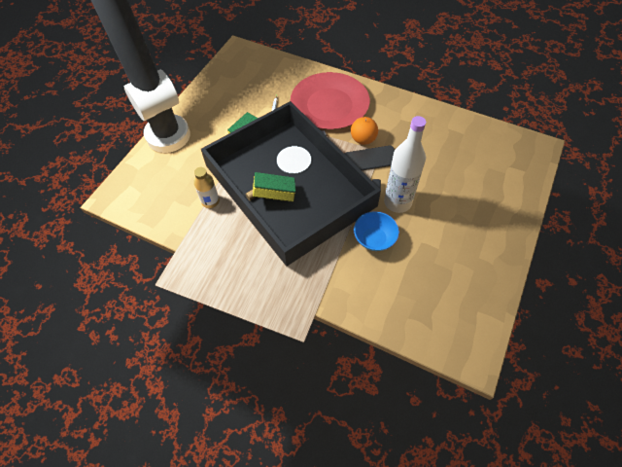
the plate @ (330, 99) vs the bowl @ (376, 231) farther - The plate.
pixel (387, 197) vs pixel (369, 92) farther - Pixel (369, 92).
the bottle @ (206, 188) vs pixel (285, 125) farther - Pixel (285, 125).
